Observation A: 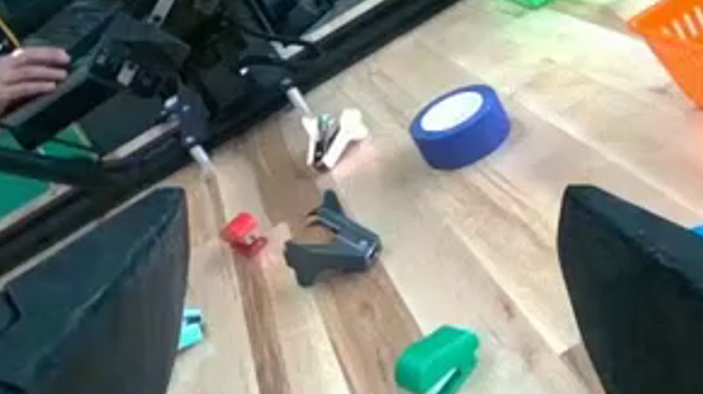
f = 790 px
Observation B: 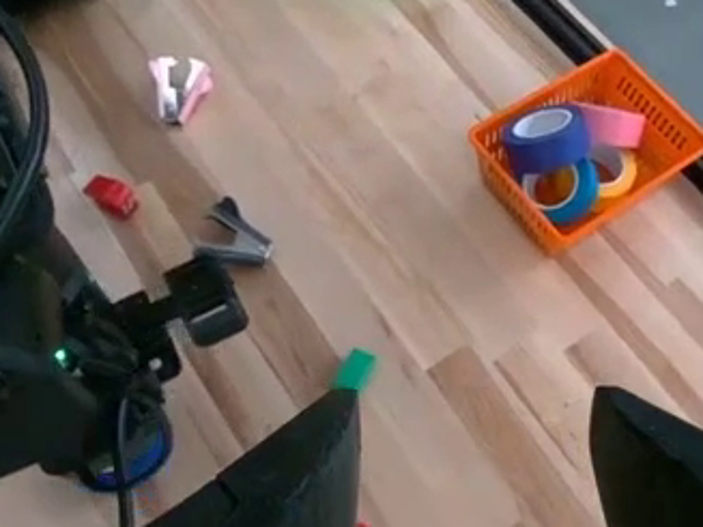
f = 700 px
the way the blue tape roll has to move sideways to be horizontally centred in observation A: left.
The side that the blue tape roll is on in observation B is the right.
